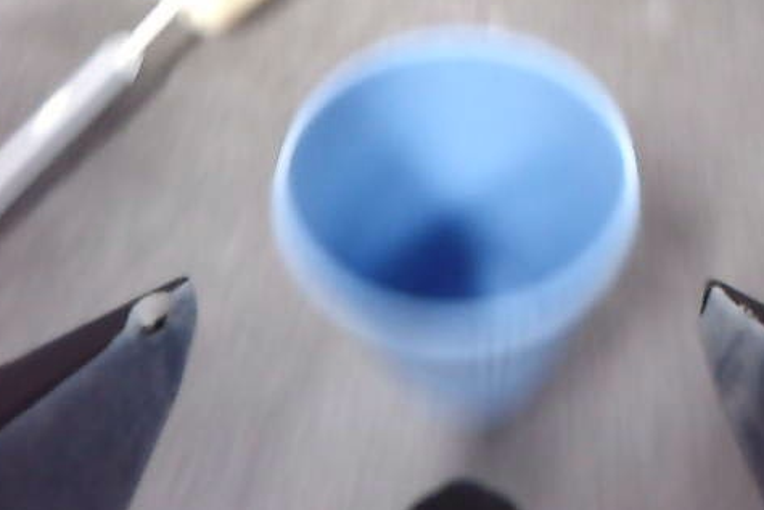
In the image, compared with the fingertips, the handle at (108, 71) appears higher.
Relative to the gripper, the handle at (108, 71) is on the left.
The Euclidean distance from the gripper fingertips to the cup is 8.7 cm.
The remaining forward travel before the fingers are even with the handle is 18.1 cm.
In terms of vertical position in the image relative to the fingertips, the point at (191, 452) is further down.
